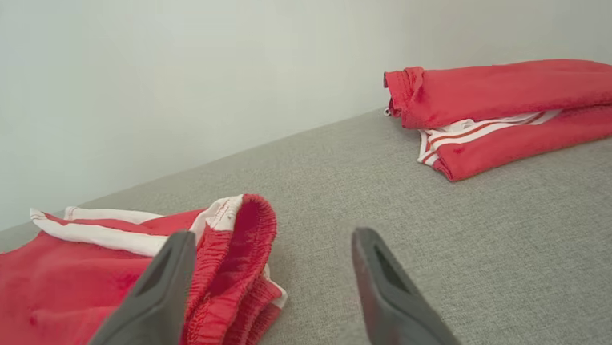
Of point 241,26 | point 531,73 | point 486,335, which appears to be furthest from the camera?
point 241,26

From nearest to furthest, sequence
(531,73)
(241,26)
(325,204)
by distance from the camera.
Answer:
(325,204) < (531,73) < (241,26)

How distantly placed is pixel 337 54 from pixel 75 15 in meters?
0.379

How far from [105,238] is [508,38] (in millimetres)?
642

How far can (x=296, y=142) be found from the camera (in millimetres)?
459

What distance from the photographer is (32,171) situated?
637mm

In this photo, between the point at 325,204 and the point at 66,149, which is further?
the point at 66,149

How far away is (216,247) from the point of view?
0.718 ft

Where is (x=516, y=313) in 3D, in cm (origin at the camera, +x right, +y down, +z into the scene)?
(10.8, 7.2, 19.7)

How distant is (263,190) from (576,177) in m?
0.240

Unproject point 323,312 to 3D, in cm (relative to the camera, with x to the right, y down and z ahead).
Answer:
(1.0, 8.1, 22.1)

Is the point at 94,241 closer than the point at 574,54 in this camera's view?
Yes

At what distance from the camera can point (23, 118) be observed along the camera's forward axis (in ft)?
1.984

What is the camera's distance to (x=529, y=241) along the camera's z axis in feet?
0.771

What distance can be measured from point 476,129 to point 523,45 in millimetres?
422

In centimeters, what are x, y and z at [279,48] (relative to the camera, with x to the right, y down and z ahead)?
(-4.0, -18.2, 61.9)

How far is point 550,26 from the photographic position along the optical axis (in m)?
0.654

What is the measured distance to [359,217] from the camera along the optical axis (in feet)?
0.948

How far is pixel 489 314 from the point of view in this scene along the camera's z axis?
0.199m

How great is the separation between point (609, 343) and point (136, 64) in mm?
627

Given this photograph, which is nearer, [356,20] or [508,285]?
[508,285]

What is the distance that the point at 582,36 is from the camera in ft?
2.181

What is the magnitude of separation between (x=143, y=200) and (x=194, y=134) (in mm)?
256
